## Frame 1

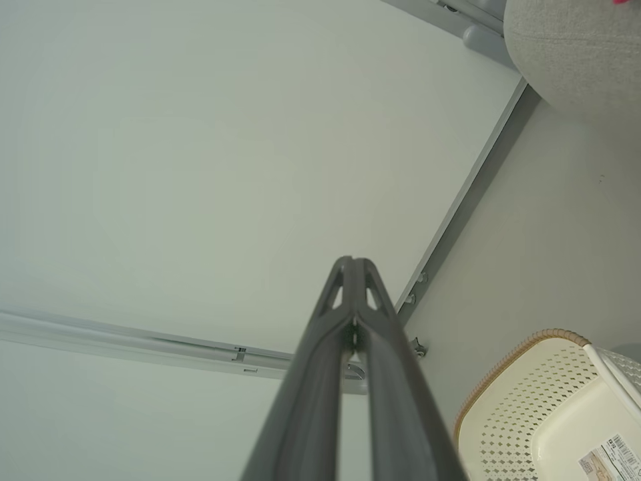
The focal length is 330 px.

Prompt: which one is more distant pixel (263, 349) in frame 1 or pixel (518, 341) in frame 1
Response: Pixel (263, 349) in frame 1.

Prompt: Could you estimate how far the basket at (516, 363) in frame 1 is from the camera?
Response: 16.6 inches.

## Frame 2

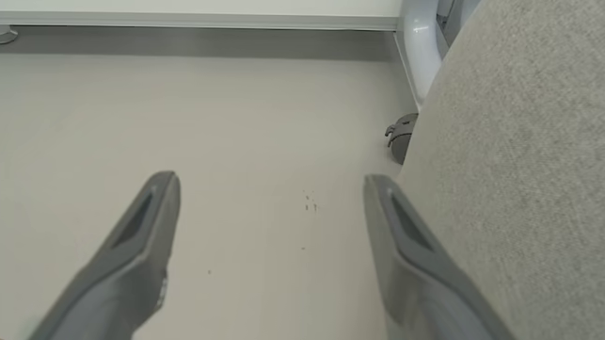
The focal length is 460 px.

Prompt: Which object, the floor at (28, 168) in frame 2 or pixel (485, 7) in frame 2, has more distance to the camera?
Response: The floor at (28, 168) in frame 2.

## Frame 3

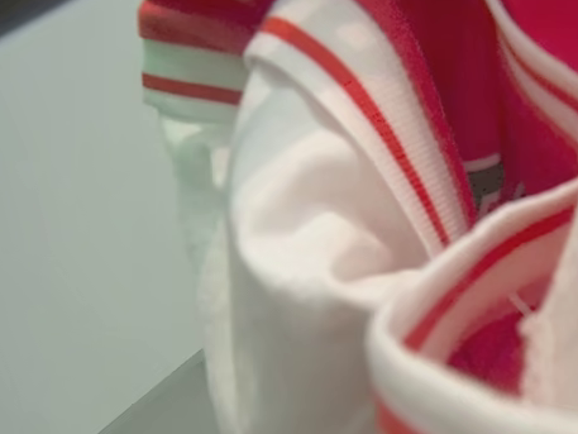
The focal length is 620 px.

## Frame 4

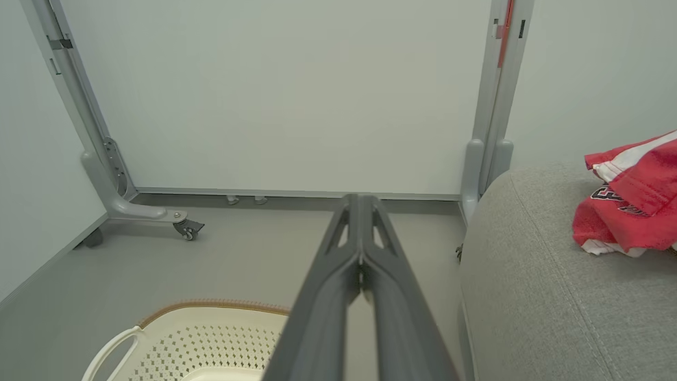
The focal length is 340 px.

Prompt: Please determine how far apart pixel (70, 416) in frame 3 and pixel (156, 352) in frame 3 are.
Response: 4.9 inches.

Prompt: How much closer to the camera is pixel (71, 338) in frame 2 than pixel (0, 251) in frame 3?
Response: 24.5 inches.

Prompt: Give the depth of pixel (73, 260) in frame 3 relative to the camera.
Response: 29.3 inches.

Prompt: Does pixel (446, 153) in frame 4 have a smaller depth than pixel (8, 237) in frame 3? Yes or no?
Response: No.

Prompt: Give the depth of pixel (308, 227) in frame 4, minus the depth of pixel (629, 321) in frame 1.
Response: 19.3 inches.

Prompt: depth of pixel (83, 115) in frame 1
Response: 26.1 inches.

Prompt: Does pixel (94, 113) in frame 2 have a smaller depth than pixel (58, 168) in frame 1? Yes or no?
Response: Yes.

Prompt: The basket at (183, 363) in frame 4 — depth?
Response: 22.0 inches.

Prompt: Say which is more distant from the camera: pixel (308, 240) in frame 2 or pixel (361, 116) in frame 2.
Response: Pixel (361, 116) in frame 2.

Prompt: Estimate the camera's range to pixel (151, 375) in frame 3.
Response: 32.7 inches.

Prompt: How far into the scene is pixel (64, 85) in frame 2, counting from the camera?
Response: 23.1 inches.

